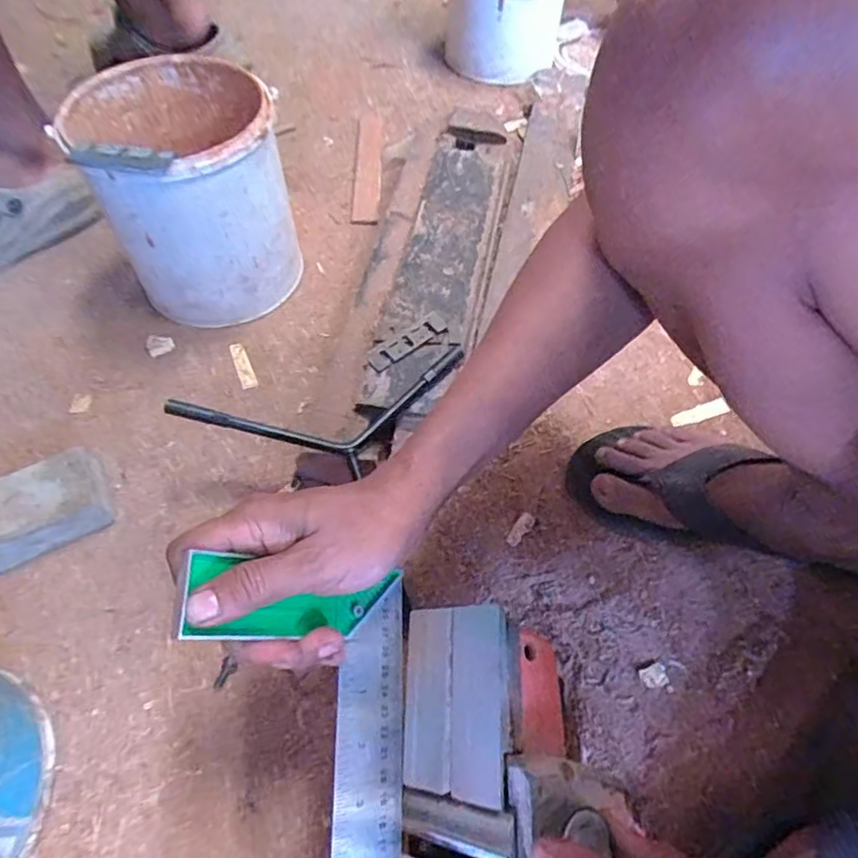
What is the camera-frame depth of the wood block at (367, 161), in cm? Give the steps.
Edge pixels: (373, 111), (364, 225)
True span across the line of sight ≈ 15.0 cm
Span in the image = √((373 − 364)² + (225 − 111)²) = 114 px
Focal length ≈ 570 px
Depth = focal length × true span / span in the image = 570 × 15.0 / 114 = 75.0 cm
